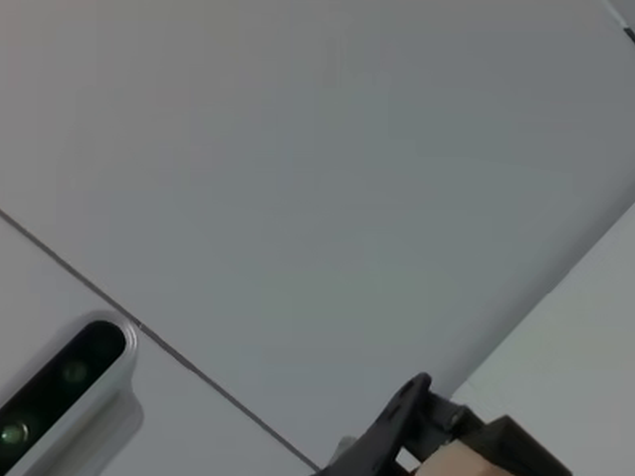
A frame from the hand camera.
Along the viewing direction, how far away is pixel column 177, row 63? Answer in cm.
Answer: 65.3
Distance of pixel column 247, row 92 from camera < 50 centimeters? Write 1 for yes and 0 for no.
Answer: 0
What's the as-the-crow-flies distance from pixel column 606, row 356 to pixel column 630, row 29? Answer in cm.
Answer: 25.4
Estimate the distance that separates pixel column 177, row 63 and pixel column 177, row 5. Answer in cm.
Answer: 3.7
